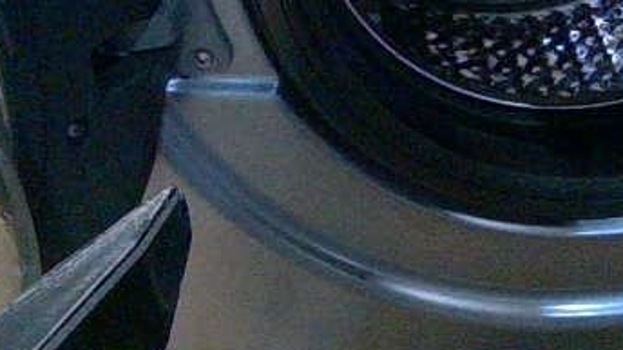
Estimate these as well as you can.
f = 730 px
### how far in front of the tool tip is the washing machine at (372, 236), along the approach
About 26.2 centimeters, forward only.

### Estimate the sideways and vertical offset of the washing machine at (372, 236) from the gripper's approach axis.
You'd move 3.3 centimeters to the left and 23.9 centimeters down.

